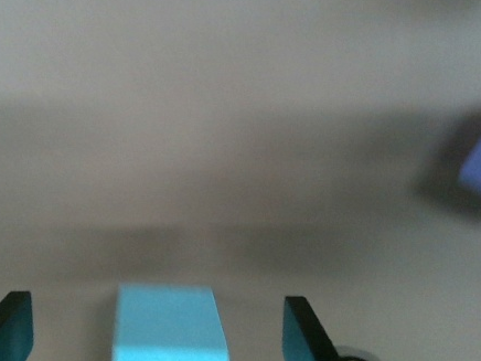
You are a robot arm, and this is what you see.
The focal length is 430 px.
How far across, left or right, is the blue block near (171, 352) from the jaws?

0.003 m right.

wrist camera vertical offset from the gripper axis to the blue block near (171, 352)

0.041 m down.

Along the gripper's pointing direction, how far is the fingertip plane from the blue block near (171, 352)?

0.046 m.

